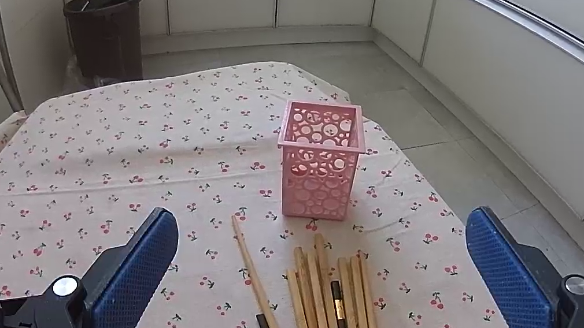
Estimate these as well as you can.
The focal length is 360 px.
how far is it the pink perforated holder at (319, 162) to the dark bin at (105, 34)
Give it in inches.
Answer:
Around 33.4 in
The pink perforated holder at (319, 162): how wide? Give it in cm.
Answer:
Around 6.9 cm
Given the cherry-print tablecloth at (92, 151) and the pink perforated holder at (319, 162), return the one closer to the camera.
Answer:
The pink perforated holder
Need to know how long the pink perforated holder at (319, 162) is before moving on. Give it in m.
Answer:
Around 0.121 m
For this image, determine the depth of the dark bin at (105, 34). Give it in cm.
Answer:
Around 85.2 cm
